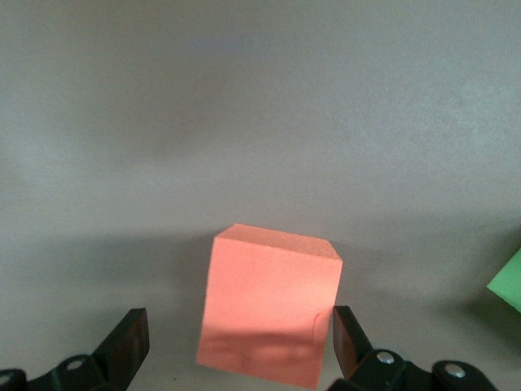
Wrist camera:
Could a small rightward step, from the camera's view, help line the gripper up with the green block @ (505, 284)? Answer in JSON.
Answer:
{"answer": "yes"}
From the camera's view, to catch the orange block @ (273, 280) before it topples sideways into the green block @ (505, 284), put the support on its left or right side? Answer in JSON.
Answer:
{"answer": "right"}
